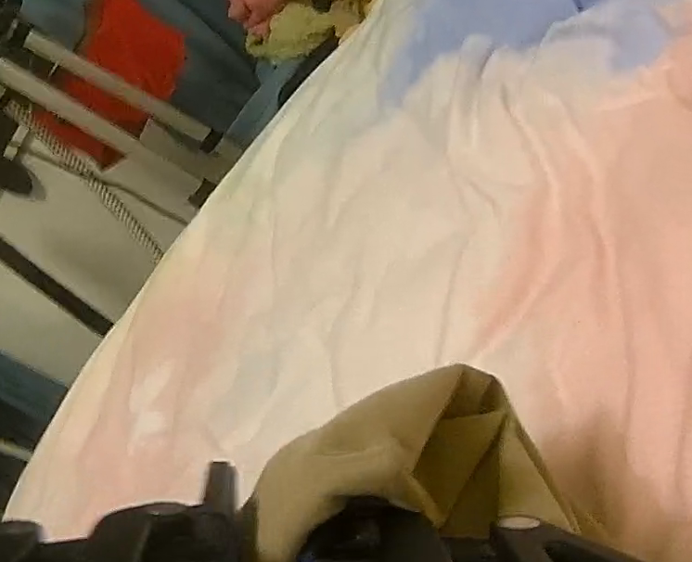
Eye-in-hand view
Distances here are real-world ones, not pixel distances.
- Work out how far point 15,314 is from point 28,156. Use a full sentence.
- Point 28,156 lies at a distance from point 15,314 of about 481 millimeters.
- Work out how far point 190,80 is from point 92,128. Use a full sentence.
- Point 92,128 lies at a distance from point 190,80 of about 453 millimeters.
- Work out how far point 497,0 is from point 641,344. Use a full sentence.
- Point 641,344 lies at a distance from point 497,0 of about 243 millimeters.
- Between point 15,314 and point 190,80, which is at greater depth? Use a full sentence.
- Checking point 15,314 against point 190,80, the farther from the camera turns out to be point 15,314.
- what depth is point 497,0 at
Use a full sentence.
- The depth of point 497,0 is 373 millimeters.
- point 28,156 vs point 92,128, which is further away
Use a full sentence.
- Of the two, point 28,156 and point 92,128, the farther is point 28,156.
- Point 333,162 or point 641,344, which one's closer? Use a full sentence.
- Of point 641,344 and point 333,162, the one in front from the camera's view is point 641,344.
